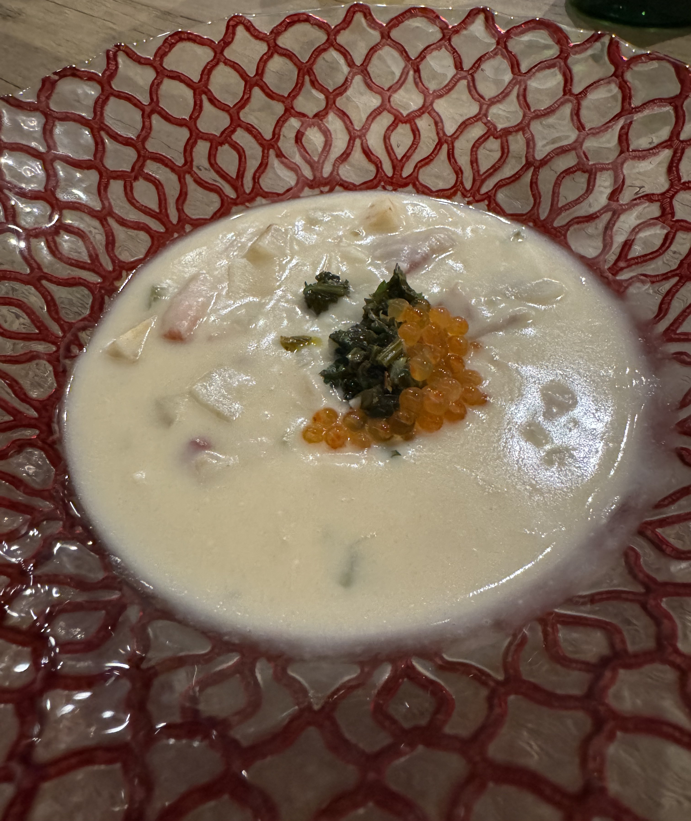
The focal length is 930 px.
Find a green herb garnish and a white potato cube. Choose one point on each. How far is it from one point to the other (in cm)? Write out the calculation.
Green herb garnish: at (374, 352), depth ~ 21.0 cm
White potato cube: at (222, 392), depth ~ 21.5 cm
Difference in the image plane ~ 3.6 cm
Depth difference = 21.5 - 21.0 = 0.5 cm
Straight-line distance = sqrt(difference in the image plane**2 + depth difference**2) = sqrt(3.6**2 + 0.5**2) = 3.6 cm
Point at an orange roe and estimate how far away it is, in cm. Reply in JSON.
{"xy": [414, 402], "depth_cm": 20.4}
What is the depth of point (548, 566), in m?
0.189
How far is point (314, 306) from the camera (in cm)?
23.0
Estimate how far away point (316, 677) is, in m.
0.173
